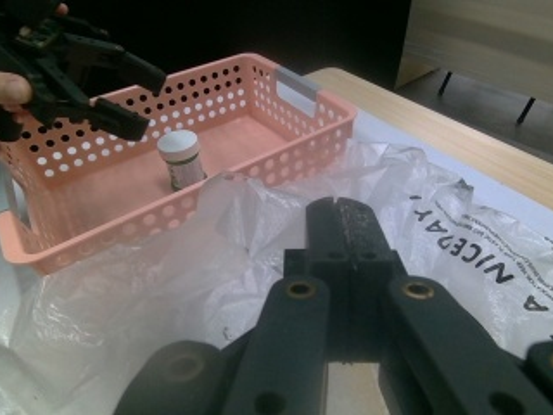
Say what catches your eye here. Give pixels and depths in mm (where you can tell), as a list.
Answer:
- jar (180,159): 380 mm
- basket (109,222)
- bag film (222,251)

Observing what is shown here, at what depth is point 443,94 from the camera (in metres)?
1.89

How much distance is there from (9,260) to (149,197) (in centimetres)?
17.7

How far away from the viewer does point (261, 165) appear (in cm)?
31.3

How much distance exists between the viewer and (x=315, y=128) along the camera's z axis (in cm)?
40.7

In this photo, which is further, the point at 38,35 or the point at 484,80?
the point at 484,80

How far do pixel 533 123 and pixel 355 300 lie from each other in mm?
1945

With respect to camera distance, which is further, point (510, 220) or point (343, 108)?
point (343, 108)

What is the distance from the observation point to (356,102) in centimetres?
56.4

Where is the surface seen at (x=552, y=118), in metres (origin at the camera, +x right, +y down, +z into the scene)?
(1.250, -0.404, 1.612)

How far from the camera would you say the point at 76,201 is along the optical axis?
0.42 meters

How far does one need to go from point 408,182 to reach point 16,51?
1.037 feet

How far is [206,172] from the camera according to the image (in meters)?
0.43

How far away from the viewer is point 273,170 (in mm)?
326

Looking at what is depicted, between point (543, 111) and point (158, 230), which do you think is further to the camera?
point (543, 111)

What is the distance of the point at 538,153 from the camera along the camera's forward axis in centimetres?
146.3

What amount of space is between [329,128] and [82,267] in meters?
0.22

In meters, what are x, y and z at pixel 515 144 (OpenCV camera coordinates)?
(1.015, -0.268, 1.520)
